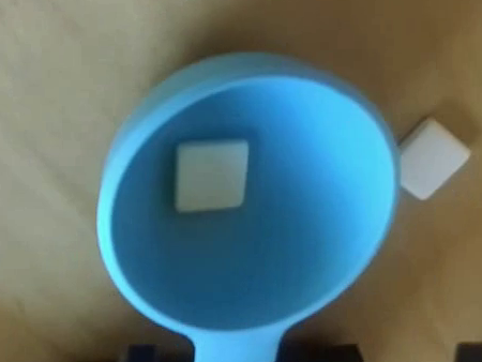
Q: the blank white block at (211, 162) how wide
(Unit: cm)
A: 1.8cm
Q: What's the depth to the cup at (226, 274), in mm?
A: 204mm
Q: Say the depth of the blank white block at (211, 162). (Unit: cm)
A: 19.7cm
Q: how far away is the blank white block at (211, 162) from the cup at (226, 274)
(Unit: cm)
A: 2.9cm
